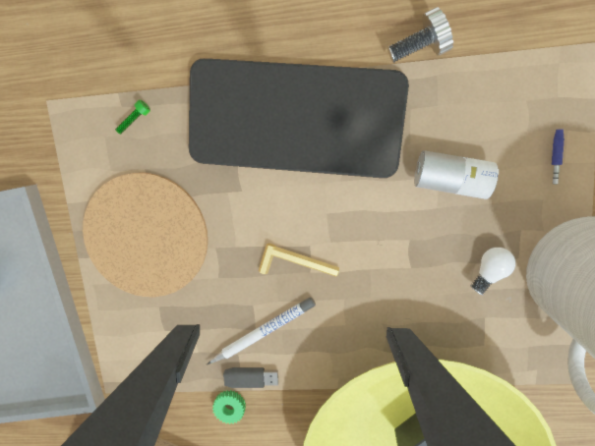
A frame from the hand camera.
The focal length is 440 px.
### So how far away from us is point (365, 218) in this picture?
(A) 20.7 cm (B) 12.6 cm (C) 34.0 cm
C

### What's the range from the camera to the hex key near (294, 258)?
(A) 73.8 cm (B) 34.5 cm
B

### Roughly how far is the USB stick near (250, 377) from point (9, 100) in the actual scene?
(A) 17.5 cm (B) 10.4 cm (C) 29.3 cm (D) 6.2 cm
C

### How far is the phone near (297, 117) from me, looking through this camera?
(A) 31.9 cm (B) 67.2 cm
A

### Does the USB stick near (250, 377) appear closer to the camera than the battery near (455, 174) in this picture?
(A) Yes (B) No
B

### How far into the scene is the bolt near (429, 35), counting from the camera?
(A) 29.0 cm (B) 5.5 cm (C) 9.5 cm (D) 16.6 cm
A

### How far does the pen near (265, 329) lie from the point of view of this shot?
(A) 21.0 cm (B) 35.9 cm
B

